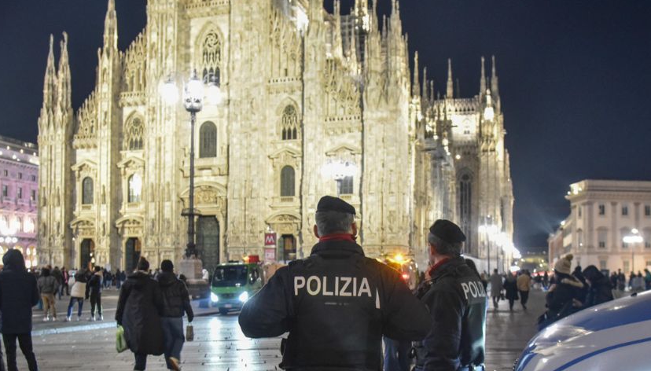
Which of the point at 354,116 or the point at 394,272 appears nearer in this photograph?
the point at 394,272

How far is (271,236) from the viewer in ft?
82.7

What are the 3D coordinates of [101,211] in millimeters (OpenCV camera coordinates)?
(-14020, 1608, 48137)

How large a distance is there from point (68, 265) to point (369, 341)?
162 ft

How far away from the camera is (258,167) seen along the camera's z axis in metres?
45.2

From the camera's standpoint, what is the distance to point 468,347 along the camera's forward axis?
4351 mm

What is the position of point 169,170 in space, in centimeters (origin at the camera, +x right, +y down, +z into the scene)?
(-946, -92, 4661)

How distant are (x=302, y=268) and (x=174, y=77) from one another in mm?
44713

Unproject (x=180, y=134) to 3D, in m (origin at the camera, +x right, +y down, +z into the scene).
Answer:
(-8.85, -3.09, 46.98)

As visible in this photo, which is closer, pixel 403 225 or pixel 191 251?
pixel 191 251

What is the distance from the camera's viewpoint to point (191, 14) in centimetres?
4831

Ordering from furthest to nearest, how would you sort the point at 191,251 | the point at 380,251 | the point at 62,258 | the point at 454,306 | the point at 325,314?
the point at 62,258, the point at 380,251, the point at 191,251, the point at 454,306, the point at 325,314

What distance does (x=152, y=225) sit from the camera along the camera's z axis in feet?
153

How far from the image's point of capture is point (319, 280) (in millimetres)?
3428

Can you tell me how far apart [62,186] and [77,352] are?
1505 inches

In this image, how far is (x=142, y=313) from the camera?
9719mm

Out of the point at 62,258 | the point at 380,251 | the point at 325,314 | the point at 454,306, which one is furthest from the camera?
the point at 62,258

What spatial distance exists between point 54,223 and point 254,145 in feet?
47.4

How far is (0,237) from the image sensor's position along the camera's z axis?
243 feet

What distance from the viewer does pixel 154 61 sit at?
47.4 m

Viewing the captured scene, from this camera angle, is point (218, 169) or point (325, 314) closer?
point (325, 314)

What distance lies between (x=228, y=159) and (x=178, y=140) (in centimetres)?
341

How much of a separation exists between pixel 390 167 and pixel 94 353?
98.5 feet
